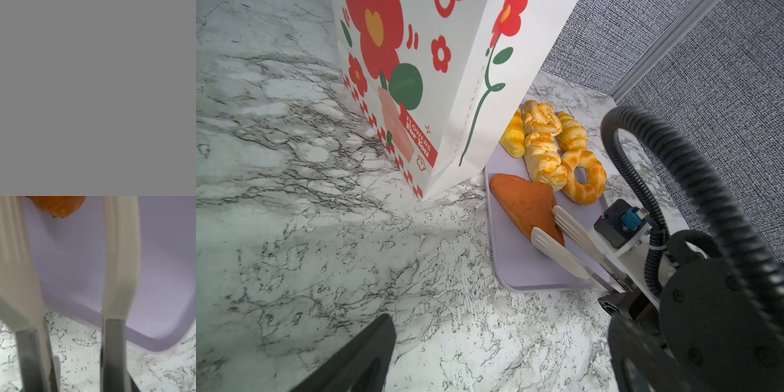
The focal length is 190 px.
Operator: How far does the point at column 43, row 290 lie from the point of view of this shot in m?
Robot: I'd say 0.123 m.
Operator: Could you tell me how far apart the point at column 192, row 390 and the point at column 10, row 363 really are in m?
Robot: Roughly 0.227 m.
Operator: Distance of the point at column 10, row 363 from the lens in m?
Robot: 0.136 m or so.
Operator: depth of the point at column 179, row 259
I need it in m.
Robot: 0.168 m or so.
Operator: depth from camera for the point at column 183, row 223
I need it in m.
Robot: Somewhere near 0.156 m.
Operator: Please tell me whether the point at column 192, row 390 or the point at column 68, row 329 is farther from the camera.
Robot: Looks like the point at column 192, row 390.
